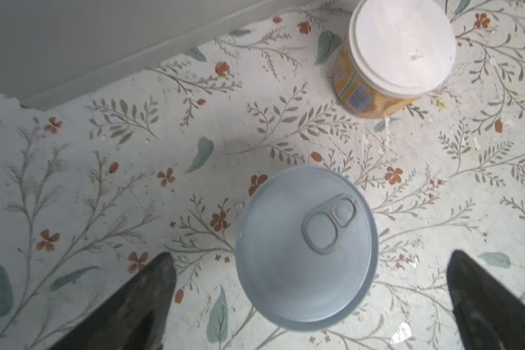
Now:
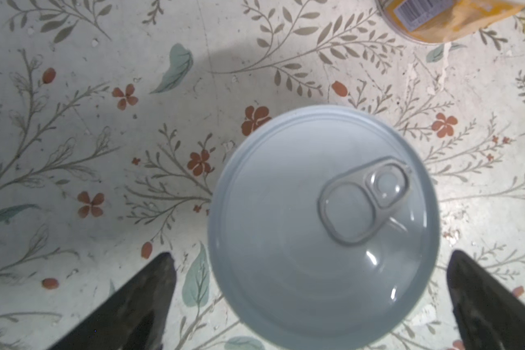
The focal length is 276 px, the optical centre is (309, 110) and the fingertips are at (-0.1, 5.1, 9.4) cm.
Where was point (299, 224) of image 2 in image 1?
[290, 243]
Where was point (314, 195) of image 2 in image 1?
[298, 223]
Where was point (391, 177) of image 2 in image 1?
[345, 206]
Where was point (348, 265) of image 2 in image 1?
[324, 267]
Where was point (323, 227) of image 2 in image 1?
[306, 243]
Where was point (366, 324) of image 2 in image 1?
[339, 307]
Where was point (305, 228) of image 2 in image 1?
[295, 245]
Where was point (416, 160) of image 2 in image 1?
[359, 194]
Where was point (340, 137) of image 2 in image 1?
[311, 184]
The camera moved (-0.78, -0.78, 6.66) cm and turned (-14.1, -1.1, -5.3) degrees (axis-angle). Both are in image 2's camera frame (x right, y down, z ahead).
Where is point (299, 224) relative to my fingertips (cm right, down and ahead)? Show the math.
Same point in image 1: (290, 243)
Lens distortion: small
Corrected for the turn = (290, 243) rotated by (14.1, 1.1, 5.3) degrees = (288, 165)
Disparity in y = 165 − 224 = -59 px
Pixels from centre = 165 − 110 = 55 px
Depth = (focal length × move down − pixels from centre × move ahead) ÷ disparity = (276 × (-0.78) − 55 × 6.66) ÷ (-59) = (-215.28 − 366.3) ÷ (-59) = -581.58 ÷ (-59) = 9.9 cm
Right of the camera ≈ -0.4 cm
Down from the camera ≈ 3.8 cm
Offset = (right, down, depth) − fingertips = (-0.4, 3.8, 9.9) − (-0.1, 5.1, 9.4) = (-0.3, -1.3, 0.5) cm
Between the fingers? maybe
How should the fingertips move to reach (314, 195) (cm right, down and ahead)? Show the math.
Same point in image 1: (298, 223)
Lens distortion: small, but non-square pixels can throw off triangulation
Depth by eye ≈ 9.1 cm
Right of the camera ≈ 0.1 cm
Down from the camera ≈ 2.6 cm
Offset = (right, down, depth) − fingertips = (0.1, 2.6, 9.1) − (-0.1, 5.1, 9.4) = (0.2, -2.5, -0.3) cm
Between the fingers? no
